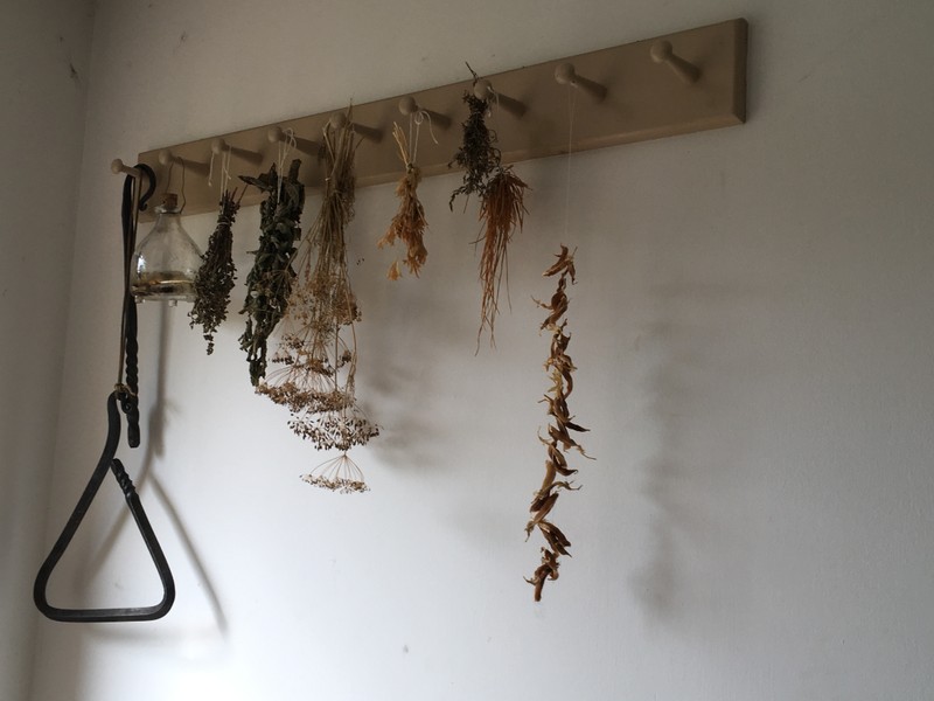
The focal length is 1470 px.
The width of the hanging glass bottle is 0.11m.
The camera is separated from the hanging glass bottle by 2.32m.
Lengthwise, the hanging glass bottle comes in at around 0.17m.
